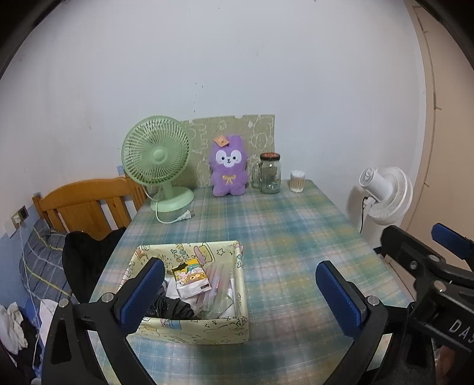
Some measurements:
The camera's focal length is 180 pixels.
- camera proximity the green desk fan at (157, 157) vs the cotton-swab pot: The green desk fan.
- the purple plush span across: 13.2 centimetres.
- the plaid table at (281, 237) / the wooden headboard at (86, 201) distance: 92.3 centimetres.
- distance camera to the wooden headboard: 68.7 centimetres.
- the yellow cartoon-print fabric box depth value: 18.7 centimetres.
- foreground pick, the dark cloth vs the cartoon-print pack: The dark cloth.
